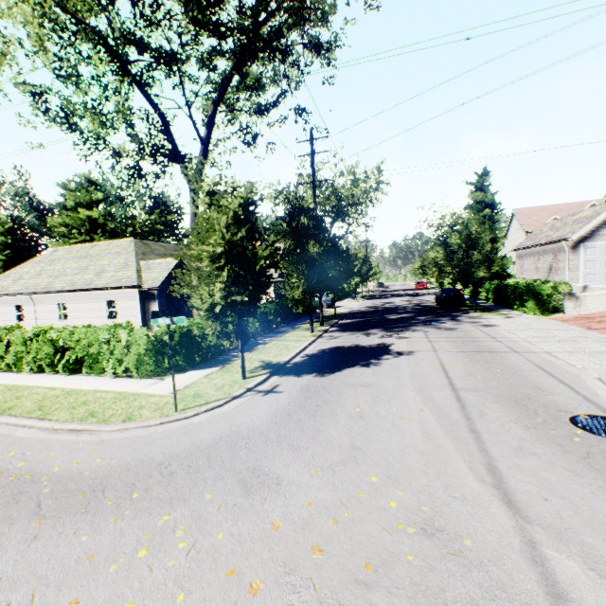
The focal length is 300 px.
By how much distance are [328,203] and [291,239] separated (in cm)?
2158

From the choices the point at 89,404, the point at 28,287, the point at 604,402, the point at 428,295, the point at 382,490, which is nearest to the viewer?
the point at 382,490

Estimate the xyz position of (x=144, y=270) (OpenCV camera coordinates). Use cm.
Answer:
(-1221, -252, 2333)

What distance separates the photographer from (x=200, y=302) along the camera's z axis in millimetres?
8430

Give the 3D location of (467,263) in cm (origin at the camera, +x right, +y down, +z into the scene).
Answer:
(1178, -282, 2172)

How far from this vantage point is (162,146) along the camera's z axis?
51.7ft

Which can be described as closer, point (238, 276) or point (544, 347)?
point (238, 276)

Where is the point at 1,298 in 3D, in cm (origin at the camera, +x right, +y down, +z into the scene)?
(-2585, -37, 2597)

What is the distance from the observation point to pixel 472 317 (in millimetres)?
19578

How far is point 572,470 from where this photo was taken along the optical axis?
4.49 m

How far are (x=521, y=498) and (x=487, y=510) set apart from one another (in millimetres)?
580

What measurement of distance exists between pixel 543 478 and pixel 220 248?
8031 millimetres

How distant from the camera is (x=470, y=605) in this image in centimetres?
276

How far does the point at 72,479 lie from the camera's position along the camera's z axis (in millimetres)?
4992

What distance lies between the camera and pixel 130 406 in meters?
7.79

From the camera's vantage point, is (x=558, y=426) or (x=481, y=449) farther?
(x=558, y=426)

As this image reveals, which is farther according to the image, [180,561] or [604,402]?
[604,402]

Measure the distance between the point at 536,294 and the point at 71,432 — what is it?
22.6 m

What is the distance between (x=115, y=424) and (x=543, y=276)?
31.0 m

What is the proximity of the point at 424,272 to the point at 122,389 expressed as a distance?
53.8 m

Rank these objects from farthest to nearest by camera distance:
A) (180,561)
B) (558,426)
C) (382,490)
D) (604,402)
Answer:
(604,402)
(558,426)
(382,490)
(180,561)

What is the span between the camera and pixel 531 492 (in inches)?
161

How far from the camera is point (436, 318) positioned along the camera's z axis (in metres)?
20.2
